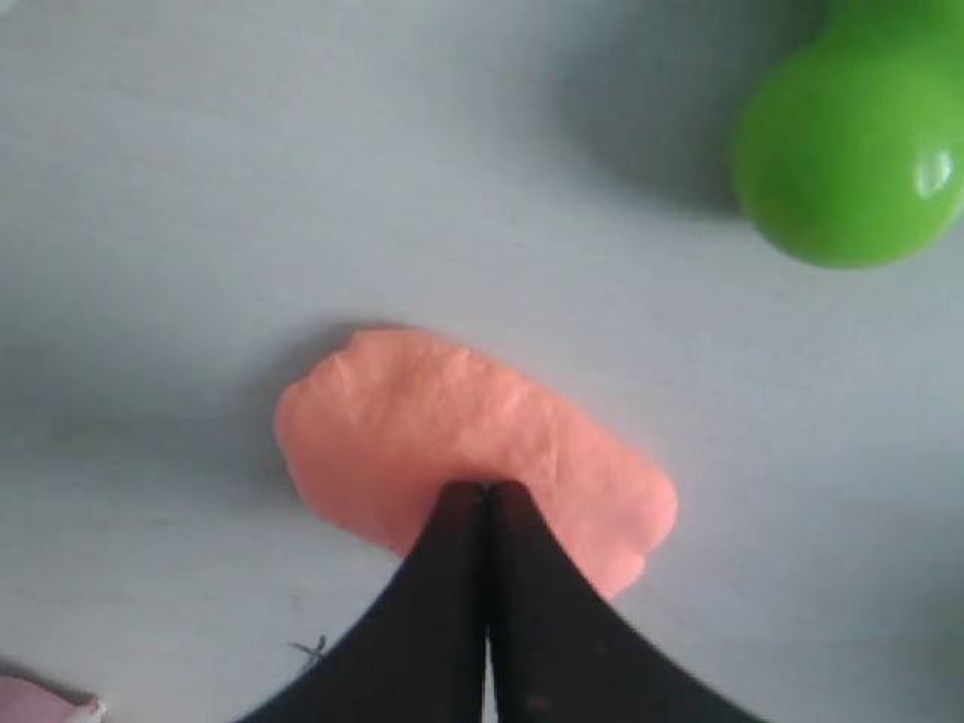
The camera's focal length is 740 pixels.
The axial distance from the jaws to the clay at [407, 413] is 0.7 centimetres.
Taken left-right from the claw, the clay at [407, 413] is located 1.3 centimetres to the left.
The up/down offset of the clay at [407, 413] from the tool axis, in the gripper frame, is 1.9 centimetres up.
